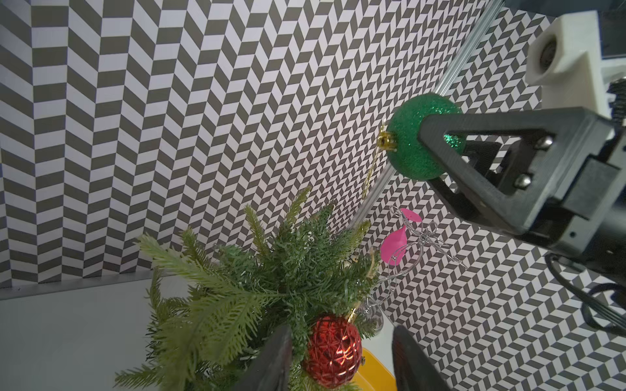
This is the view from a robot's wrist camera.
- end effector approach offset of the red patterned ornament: 4.4 cm
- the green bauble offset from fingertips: 5.7 cm to the right / 4.7 cm up / 8.4 cm forward
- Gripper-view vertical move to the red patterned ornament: down
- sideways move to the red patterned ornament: 0.5 cm to the right
